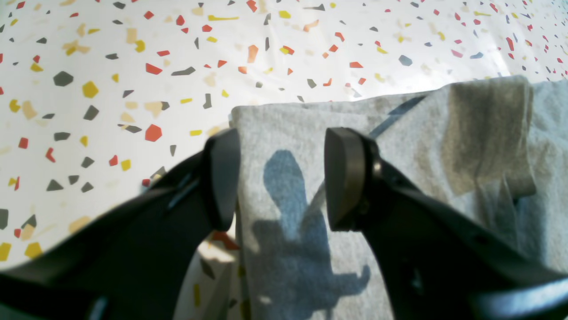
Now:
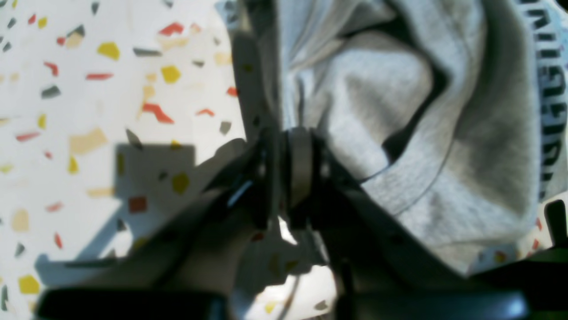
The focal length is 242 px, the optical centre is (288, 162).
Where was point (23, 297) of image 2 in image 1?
out of view
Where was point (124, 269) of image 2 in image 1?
on the gripper
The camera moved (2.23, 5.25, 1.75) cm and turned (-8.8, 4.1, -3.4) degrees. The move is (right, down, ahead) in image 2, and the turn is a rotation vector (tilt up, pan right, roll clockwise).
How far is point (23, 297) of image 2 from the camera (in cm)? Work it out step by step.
Same point in image 1: out of view, so can't triangulate
Depth by eye ≈ 12.6 cm
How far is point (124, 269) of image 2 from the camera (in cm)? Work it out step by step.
Same point in image 1: it moves with the camera, so can't triangulate
Depth by eye ≈ 5.2 cm
